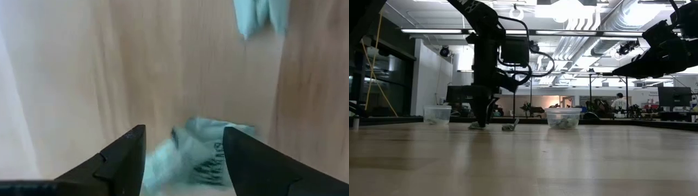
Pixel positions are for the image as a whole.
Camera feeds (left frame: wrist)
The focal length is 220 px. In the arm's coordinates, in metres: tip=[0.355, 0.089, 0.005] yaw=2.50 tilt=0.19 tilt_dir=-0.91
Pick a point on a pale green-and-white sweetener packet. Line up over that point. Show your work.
Pale green-and-white sweetener packet: at (197, 163)
Going straight down, the gripper lands at: (188, 138)
Error right in the image ≈ 0.005 m
Error up in the image ≈ -0.011 m
Image right, in the arm's axes = (cos(yaw), sin(yaw)) = (cos(2.50), sin(2.50)) = (-0.801, 0.598)
Image up, in the arm's axes = (-sin(yaw), cos(yaw)) = (-0.598, -0.801)
Move = error right * image right + error up * image up = 0.005 * (-0.801, 0.598) + (-0.011) * (-0.598, -0.801) = (0.003, 0.012) m
Target = tip + move = (0.355, 0.089) + (0.003, 0.012) = (0.358, 0.101) m
Length of the move = sqrt(0.003^2 + 0.012^2) = 0.012 m
Lined up to begin with (within 0.02 m)? 0.012 < 0.02, so yes
